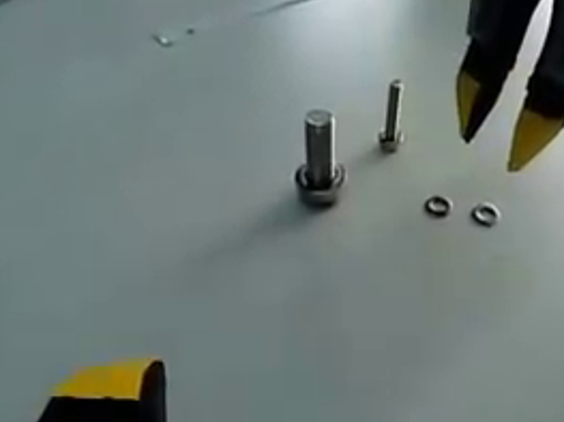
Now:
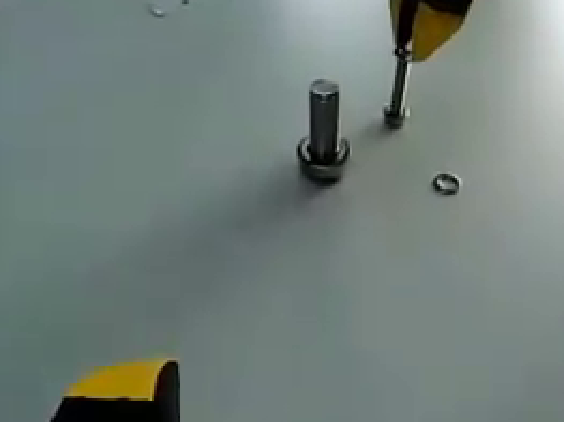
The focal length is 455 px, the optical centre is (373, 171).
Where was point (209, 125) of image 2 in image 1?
[212, 152]
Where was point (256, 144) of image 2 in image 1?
[256, 171]
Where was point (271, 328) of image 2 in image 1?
[268, 346]
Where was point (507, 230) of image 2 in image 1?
[497, 251]
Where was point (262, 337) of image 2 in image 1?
[260, 354]
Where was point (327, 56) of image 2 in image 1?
[326, 84]
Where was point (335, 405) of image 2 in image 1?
[328, 418]
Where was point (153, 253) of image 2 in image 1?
[158, 275]
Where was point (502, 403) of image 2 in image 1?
[489, 417]
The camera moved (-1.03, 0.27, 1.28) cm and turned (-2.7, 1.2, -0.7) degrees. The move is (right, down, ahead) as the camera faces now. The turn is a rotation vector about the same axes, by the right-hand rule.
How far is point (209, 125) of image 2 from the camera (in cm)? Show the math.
In image 1: (212, 152)
Lens distortion: too large to triangulate
Depth by eye: about 33.2 cm
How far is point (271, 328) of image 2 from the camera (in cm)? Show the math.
In image 1: (268, 346)
Lens distortion: too large to triangulate
Depth by eye: about 21.7 cm
